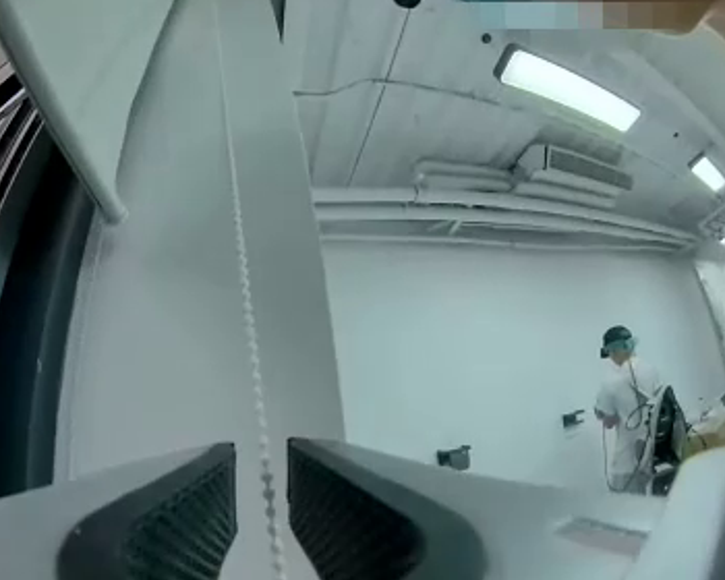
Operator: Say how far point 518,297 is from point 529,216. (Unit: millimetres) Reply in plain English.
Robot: In the real scene, point 518,297 and point 529,216 are separated by 595 millimetres, point to point.
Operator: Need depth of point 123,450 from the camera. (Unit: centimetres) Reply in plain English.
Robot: Point 123,450 sits 17 centimetres from the camera.
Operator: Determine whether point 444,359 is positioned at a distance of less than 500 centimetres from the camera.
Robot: yes
